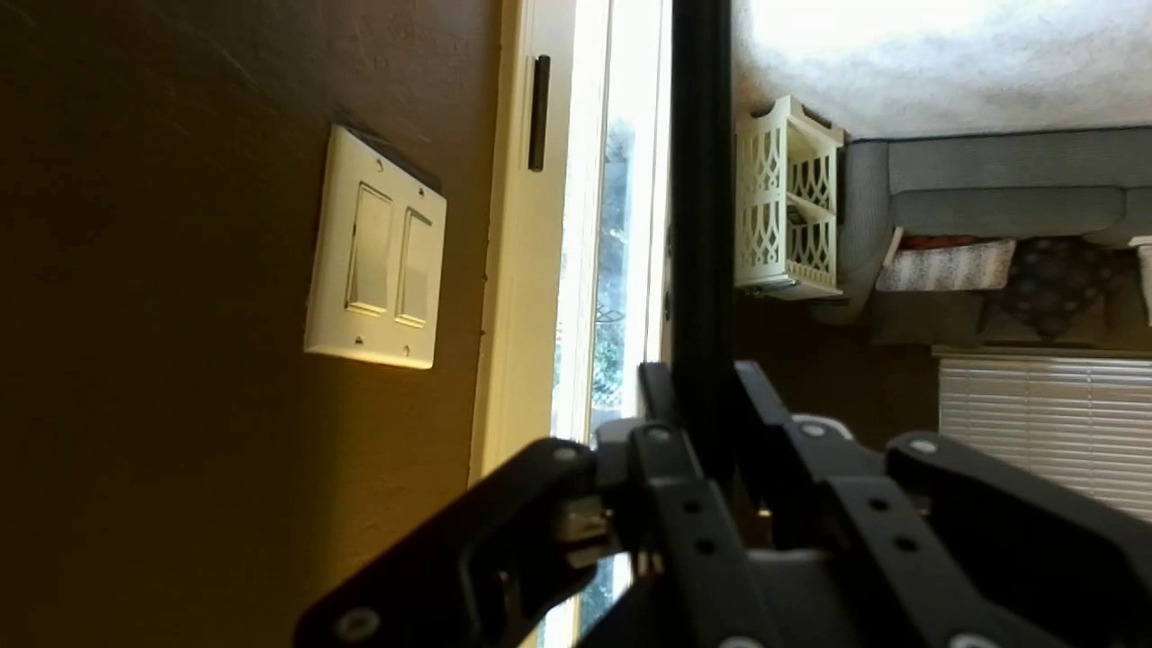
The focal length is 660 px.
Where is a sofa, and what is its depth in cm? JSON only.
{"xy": [1009, 162], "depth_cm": 277.1}
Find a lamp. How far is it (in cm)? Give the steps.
Pixel: (702, 199)
Opposite edges: (670, 239), (733, 239)
Size in the image = 733 - 670 = 63 px
Real size ≈ 1.4 cm
Distance from the camera = focal length × real size / size in the image = 660 × 1.4 / 63 = 14.7 cm
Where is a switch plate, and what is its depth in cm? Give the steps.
Pixel: (378, 252)
Opposite edges: (367, 361), (392, 163)
Size in the image = √((392 - 367)² + (361 - 163)²) = 200 px
Real size ≈ 11.3 cm
Distance from the camera = focal length × real size / size in the image = 660 × 11.3 / 200 = 37.3 cm
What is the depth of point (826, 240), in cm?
293.8
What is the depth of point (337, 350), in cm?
34.2
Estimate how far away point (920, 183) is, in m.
2.915
